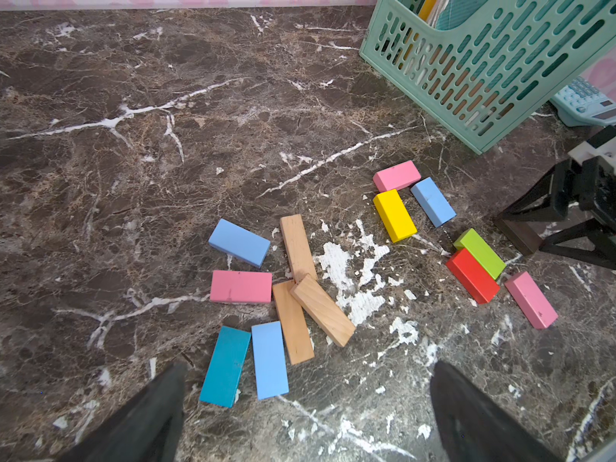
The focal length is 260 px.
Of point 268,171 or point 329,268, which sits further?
point 268,171

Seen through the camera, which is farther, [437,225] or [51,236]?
[437,225]

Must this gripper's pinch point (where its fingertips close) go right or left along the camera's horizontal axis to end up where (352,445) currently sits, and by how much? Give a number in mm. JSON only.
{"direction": "right", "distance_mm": 41}

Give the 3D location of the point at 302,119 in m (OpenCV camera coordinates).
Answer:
(-0.008, -0.150, 0.372)

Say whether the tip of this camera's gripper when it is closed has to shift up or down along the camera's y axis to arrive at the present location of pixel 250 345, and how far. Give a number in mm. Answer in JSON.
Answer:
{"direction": "down", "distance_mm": 58}

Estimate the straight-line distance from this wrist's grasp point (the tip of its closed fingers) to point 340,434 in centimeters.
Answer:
20.3

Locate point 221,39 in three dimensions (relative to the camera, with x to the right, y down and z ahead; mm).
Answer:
(-134, -278, 400)

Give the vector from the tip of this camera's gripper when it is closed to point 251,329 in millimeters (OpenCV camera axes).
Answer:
(-56, 40, 159)

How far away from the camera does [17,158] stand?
285 millimetres

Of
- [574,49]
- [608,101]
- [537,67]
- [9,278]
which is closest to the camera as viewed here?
[9,278]

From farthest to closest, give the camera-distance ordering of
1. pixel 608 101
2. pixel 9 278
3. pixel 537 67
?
pixel 608 101 > pixel 537 67 > pixel 9 278

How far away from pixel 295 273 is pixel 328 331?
6.5 centimetres

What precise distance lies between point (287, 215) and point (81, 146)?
25.1cm

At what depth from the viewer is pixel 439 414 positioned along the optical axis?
91 mm

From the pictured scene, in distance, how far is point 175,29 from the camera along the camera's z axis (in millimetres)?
391

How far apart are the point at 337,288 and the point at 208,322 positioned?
0.464 feet

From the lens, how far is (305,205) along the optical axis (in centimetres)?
32.5

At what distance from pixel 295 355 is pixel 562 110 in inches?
24.35

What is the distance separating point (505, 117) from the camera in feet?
1.164

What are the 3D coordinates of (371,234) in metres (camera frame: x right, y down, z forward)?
(0.081, 0.004, 0.326)

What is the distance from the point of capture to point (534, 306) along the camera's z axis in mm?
317

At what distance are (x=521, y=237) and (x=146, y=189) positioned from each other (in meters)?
0.485

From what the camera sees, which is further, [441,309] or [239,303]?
[441,309]

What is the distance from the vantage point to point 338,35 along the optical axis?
1.482ft

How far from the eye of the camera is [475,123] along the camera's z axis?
380 mm

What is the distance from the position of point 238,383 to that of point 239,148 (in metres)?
0.254

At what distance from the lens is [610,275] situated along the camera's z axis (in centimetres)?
37.3
